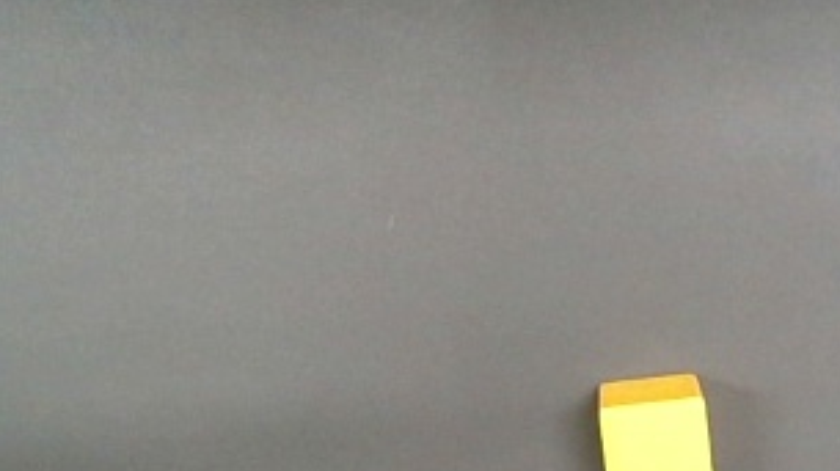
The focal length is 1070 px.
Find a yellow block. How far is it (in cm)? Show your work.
Pixel: (656, 414)
Opposite edges: (605, 445), (709, 434)
Size in pixels = √((709 - 605)² + (445 - 434)²) = 105 px
Real size ≈ 4.9 cm
Distance = focal length × real size / size in pixels = 1070 × 4.9 / 105 = 49.9 cm
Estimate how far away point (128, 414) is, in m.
0.559
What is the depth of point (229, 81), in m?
0.530
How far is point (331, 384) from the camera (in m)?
0.555
